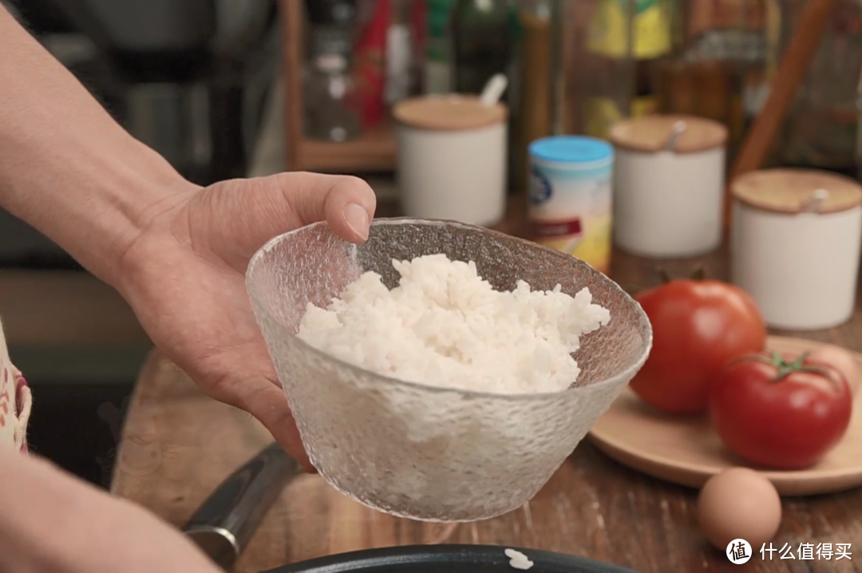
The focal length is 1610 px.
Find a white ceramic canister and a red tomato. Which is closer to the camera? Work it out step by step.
White ceramic canister: at (669, 184), depth ≈ 112.9 cm
Red tomato: at (780, 409), depth ≈ 84.2 cm
Compare the depths: 84.2 < 112.9
Answer: red tomato
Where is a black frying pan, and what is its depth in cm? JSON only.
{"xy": [448, 561], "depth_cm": 69.5}
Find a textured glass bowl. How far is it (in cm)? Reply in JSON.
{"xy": [422, 419], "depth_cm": 63.3}
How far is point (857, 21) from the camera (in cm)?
111.7
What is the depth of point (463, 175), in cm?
116.6
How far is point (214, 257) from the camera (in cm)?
78.0
